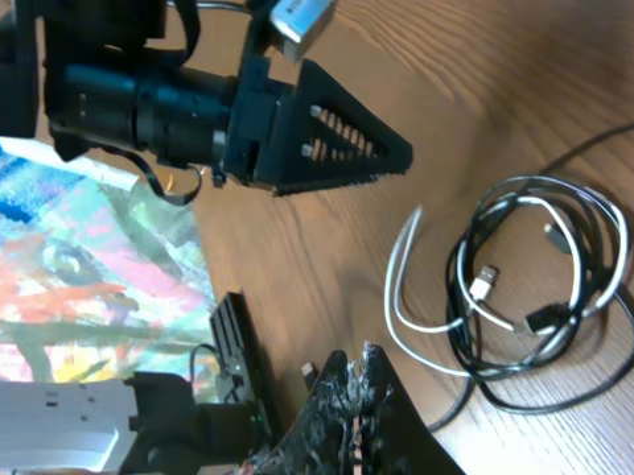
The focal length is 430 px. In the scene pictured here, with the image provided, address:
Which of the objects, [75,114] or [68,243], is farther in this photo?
[68,243]

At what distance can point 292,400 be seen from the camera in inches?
19.44

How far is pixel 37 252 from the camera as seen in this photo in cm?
92.4

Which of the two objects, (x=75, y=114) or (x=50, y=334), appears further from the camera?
(x=50, y=334)

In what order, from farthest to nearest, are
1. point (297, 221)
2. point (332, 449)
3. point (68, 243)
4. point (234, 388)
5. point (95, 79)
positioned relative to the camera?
1. point (68, 243)
2. point (297, 221)
3. point (234, 388)
4. point (95, 79)
5. point (332, 449)

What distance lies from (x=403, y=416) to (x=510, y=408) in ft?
0.927

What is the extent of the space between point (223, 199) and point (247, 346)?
311 mm

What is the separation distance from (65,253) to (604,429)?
100.1 cm

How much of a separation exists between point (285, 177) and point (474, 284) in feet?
0.669

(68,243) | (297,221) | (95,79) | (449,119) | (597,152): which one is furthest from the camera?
(68,243)

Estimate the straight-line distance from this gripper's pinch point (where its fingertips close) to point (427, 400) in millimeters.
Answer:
297

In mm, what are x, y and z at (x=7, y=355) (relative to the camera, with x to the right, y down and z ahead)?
(-740, 284, 1071)

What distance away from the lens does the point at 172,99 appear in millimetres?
237

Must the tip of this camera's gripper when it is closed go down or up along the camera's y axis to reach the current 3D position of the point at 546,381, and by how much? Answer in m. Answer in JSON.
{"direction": "down", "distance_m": 0.067}

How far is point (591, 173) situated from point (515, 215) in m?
0.062

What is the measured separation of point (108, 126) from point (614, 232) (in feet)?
1.061

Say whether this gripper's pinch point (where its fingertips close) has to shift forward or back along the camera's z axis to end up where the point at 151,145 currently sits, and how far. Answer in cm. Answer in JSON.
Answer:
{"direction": "forward", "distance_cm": 15.1}

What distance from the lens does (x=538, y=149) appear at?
33.7cm

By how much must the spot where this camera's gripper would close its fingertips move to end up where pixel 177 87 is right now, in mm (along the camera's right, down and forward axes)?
(-82, -116, 144)

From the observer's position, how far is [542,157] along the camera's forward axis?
13.10 inches

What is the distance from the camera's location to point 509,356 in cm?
31.3

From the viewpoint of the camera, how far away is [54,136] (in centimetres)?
24.5

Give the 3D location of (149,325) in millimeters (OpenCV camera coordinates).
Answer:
(-440, 233, 1166)

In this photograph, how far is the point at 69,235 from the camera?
3.029 ft

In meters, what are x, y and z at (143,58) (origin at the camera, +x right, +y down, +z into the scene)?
(-0.095, -0.099, 0.241)

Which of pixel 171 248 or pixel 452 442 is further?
pixel 171 248

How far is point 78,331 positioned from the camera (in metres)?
1.100
